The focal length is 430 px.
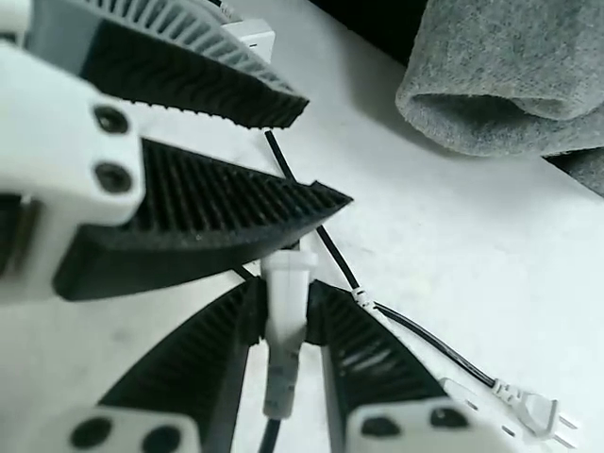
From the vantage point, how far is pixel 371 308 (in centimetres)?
25.1

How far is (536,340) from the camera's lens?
0.293 metres

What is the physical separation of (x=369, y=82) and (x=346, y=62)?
0.104 feet

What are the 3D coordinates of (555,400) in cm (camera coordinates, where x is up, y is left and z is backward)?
(-10.6, -15.4, -25.5)

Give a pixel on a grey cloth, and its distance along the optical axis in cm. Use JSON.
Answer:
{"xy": [511, 85], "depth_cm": 27.5}

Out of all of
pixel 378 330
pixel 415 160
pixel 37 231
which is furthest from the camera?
pixel 415 160

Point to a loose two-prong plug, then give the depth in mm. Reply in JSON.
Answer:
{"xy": [524, 407], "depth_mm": 253}

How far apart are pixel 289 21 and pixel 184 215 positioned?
0.411m

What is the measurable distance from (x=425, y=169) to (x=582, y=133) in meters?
0.112

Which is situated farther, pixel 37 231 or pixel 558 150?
pixel 558 150

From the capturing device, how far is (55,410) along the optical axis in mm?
184

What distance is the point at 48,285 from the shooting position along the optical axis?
2.87 inches

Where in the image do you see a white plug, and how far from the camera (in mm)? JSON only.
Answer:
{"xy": [285, 310], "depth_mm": 123}

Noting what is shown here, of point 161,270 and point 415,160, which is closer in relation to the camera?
point 161,270

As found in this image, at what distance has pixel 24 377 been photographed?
18.7cm

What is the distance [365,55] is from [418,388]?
0.413 m

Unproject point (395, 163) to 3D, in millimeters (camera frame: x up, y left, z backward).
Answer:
(48, -82, -354)

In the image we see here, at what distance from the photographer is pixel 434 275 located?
29.6 centimetres

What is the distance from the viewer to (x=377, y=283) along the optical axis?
0.906 ft

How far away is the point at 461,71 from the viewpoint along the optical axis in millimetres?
286
